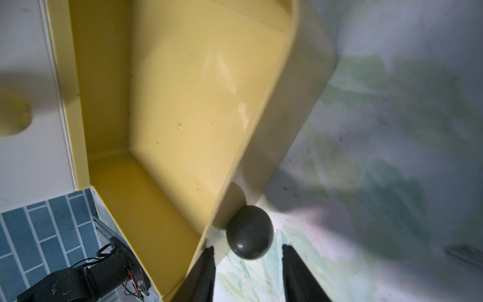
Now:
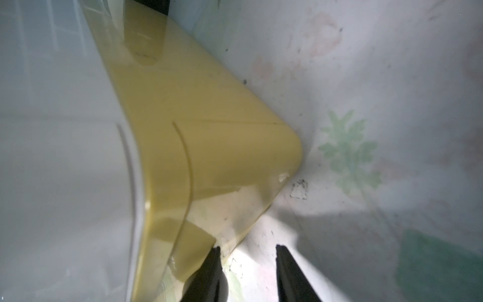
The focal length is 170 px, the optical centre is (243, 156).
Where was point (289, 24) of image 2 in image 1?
out of view
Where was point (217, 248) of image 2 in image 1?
on the gripper
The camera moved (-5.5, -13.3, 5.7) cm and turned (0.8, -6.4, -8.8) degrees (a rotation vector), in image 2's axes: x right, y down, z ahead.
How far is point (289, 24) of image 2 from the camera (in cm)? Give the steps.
Match in image 1: out of view, so can't triangulate
Depth ≈ 8.6 cm
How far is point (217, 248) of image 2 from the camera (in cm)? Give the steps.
Match in image 1: it moves with the camera, so can't triangulate
Depth ≈ 9.0 cm
